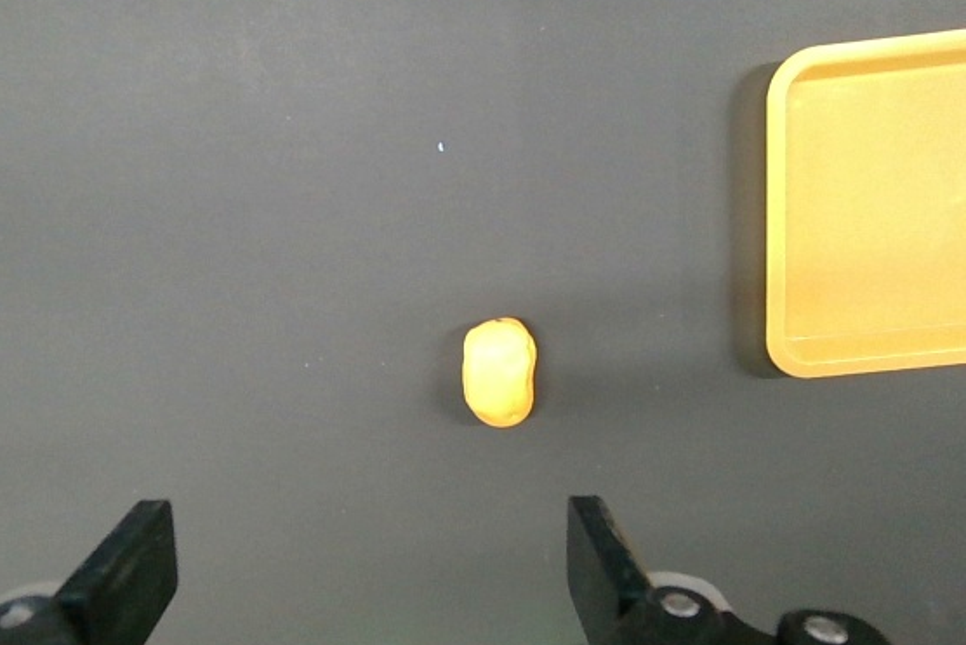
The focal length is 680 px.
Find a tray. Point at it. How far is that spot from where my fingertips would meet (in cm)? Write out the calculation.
Where the fingertips would meet: pixel (373, 542), depth: about 16.4 cm
Tray: pixel (867, 115), depth: about 53.5 cm
Forward = object depth - fingertip depth = 53.5 - 16.4 = 37.1 cm
Right of the fingertips: about 37.3 cm
Down from the fingertips: about -20.0 cm
Total distance = sqrt(forward^2 + right^2 + down^2) = sqrt(37.1^2 + 37.3^2 + (-20.0)^2) = 56.3 cm
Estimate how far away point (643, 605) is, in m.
0.107
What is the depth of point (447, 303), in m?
0.582
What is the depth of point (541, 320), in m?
0.583
